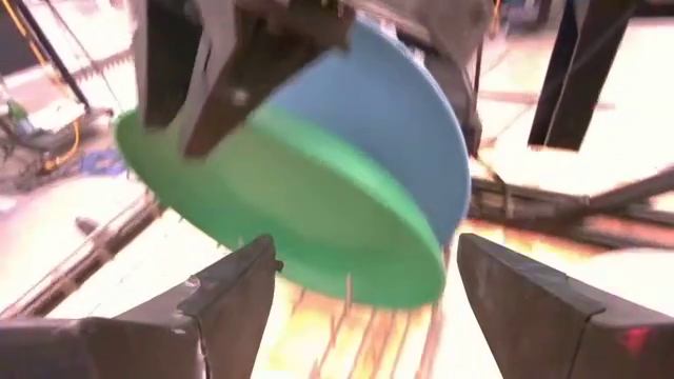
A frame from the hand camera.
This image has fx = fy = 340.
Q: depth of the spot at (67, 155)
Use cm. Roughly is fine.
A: approximately 231cm
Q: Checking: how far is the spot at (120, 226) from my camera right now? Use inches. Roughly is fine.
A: approximately 19in
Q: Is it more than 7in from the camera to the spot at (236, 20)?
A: no
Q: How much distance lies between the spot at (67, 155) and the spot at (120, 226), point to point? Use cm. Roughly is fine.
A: approximately 242cm
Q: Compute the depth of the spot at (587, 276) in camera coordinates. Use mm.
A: approximately 337mm
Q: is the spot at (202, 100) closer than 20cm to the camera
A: yes
